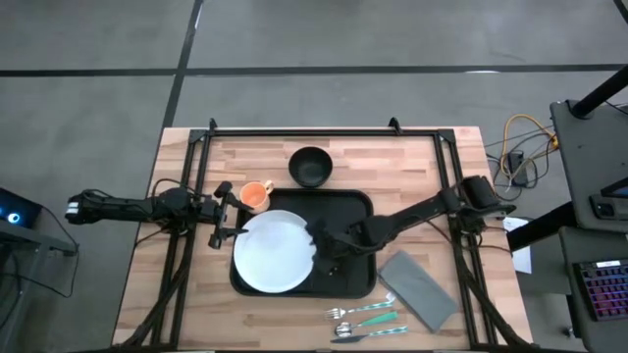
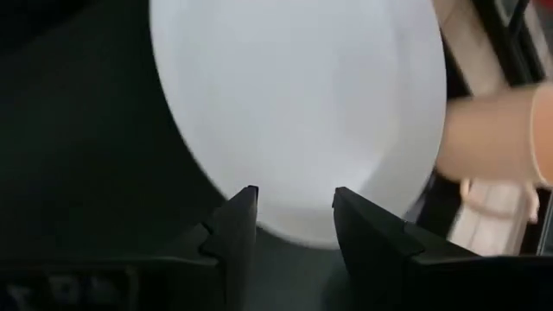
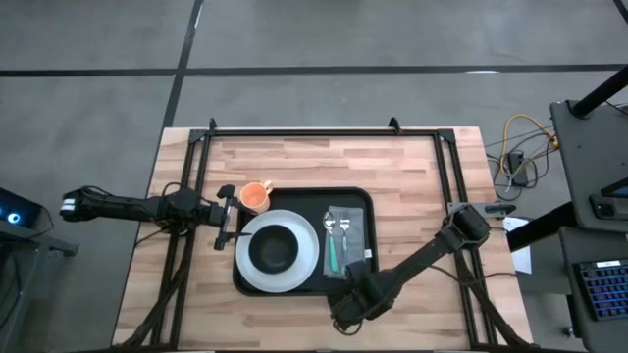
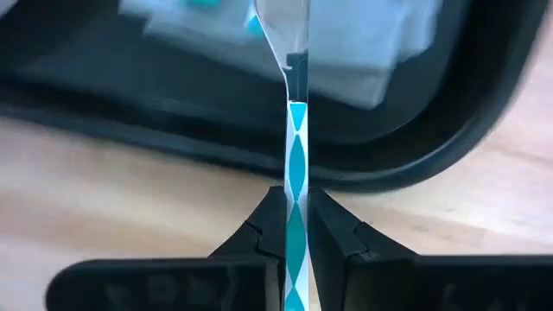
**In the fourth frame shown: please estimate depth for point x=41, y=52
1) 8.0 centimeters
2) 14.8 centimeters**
2

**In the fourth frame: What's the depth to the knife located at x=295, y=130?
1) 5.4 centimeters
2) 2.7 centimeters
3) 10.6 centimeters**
3

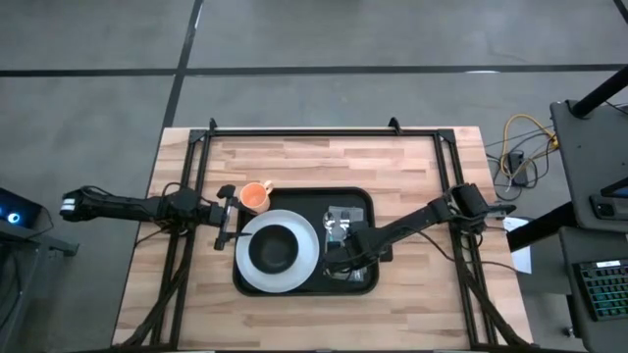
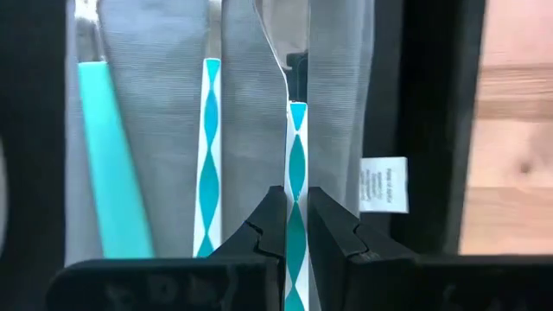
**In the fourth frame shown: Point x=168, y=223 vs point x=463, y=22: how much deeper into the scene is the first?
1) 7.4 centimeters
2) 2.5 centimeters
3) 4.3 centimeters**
3

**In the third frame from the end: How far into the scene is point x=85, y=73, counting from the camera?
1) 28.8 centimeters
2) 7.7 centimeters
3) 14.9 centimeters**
3

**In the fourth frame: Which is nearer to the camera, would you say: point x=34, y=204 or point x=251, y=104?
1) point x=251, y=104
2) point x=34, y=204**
1

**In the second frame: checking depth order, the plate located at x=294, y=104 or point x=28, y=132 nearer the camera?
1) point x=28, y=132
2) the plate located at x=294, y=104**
1

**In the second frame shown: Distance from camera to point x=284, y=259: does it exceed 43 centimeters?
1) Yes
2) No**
2

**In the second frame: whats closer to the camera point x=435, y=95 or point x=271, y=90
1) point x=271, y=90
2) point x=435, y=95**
1

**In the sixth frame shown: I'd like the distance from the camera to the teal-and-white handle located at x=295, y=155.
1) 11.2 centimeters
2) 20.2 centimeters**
1

